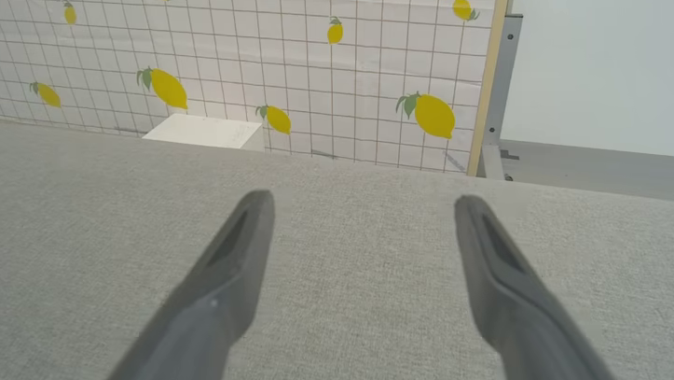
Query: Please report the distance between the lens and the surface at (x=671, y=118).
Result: 95.9 centimetres
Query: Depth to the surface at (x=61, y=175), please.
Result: 42.4 centimetres
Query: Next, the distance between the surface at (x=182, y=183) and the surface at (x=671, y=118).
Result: 102.9 centimetres
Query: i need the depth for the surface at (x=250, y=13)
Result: 88.1 centimetres
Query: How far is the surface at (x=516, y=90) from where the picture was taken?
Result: 101.0 centimetres
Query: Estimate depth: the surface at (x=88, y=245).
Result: 33.9 centimetres
